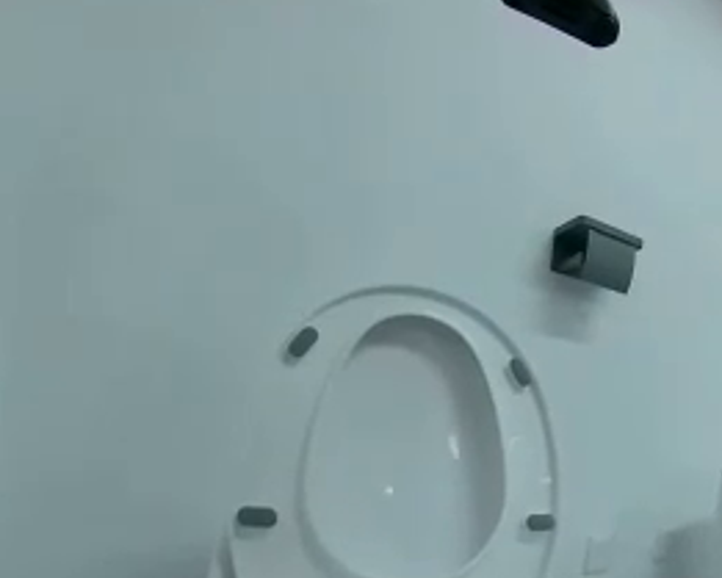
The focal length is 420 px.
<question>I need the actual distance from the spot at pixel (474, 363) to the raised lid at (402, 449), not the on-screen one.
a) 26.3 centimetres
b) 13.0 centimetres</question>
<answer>b) 13.0 centimetres</answer>
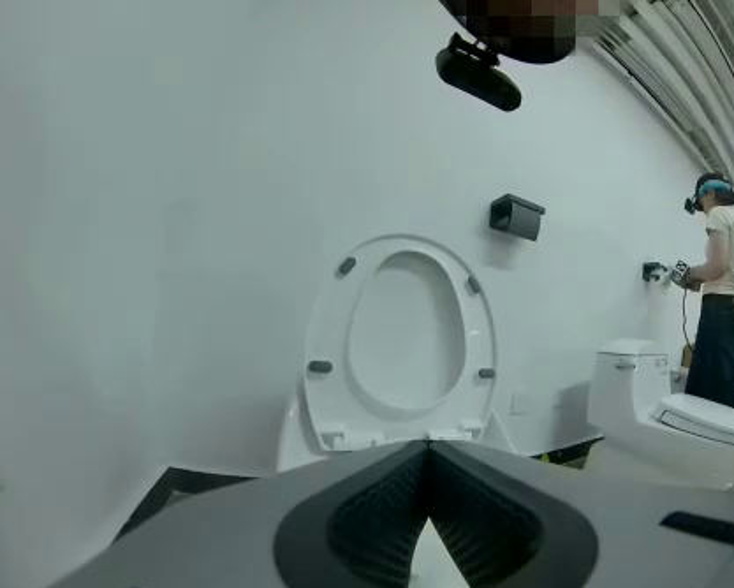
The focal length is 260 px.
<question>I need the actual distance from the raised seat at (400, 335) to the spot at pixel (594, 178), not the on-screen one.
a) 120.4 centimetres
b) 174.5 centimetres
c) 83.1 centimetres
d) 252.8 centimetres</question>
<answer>a) 120.4 centimetres</answer>
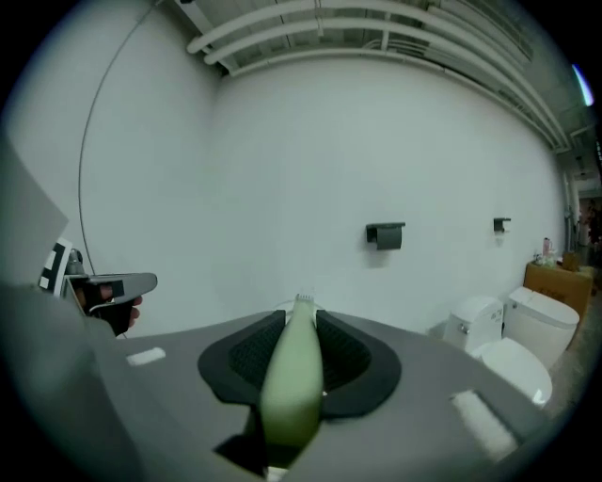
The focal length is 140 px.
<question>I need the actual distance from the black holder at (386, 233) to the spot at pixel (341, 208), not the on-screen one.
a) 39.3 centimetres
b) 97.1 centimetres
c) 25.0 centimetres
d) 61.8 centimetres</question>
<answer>c) 25.0 centimetres</answer>
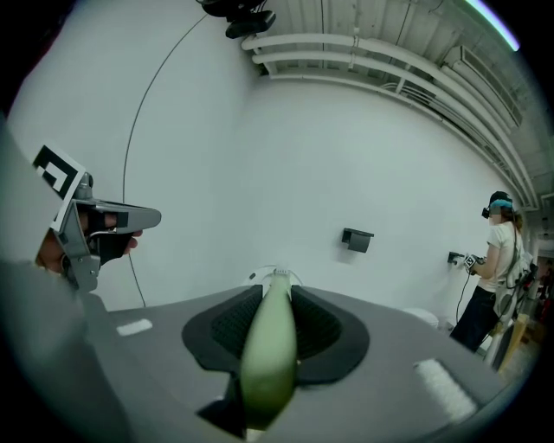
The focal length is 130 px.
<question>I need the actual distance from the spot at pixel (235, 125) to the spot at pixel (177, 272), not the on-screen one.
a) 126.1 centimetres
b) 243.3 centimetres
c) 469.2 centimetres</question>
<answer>a) 126.1 centimetres</answer>
